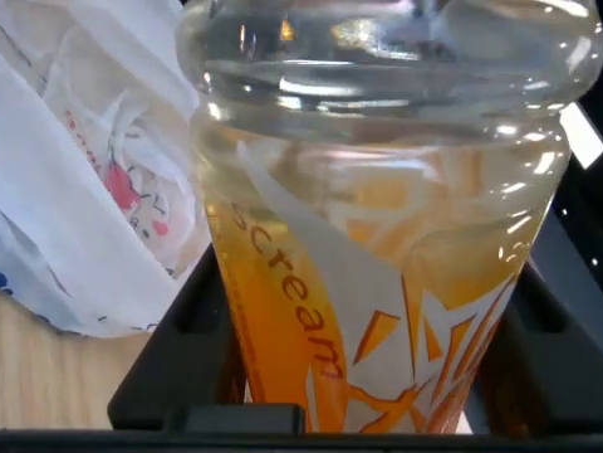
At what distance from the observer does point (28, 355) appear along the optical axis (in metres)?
0.198

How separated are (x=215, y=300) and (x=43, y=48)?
309mm

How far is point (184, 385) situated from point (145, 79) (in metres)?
0.374

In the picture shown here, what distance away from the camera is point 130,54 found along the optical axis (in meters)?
0.366

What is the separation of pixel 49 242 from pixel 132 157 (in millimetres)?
181

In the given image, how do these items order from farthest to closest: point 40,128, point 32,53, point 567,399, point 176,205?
point 176,205, point 32,53, point 40,128, point 567,399

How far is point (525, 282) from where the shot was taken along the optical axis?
8.7 centimetres

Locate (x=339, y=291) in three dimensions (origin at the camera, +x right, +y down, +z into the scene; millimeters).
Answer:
(6, 11, 68)

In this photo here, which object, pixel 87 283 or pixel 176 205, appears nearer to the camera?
pixel 87 283

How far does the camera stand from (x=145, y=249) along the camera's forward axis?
22.0cm

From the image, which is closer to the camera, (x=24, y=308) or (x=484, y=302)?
(x=484, y=302)

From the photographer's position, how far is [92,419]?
21.6 centimetres

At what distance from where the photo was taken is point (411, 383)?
0.073 m

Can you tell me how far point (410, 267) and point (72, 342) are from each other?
21.7cm

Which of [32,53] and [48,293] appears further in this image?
[32,53]

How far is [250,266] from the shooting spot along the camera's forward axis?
0.072 metres

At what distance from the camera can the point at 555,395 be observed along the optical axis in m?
0.062

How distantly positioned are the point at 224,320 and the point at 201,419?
24 mm

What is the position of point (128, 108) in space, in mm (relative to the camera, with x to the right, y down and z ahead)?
(-152, -104, 374)

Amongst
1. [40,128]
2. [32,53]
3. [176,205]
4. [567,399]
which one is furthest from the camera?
[176,205]

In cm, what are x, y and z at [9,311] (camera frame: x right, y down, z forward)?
(-13.5, 3.9, 19.9)

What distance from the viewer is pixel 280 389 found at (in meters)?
0.081

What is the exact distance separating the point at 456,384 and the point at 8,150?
195mm
